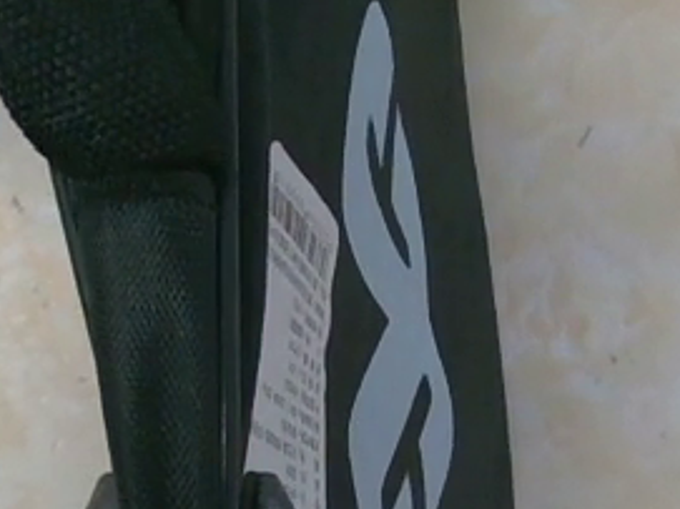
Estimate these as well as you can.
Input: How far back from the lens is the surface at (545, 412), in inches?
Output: around 12.9 in
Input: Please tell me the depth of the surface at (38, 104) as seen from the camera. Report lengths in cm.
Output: around 10.5 cm
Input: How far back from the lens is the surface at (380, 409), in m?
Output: around 0.190 m
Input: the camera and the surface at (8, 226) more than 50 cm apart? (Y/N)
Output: N
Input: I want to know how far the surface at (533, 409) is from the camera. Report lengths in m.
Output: around 0.326 m
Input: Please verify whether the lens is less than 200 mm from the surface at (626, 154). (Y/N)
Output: N
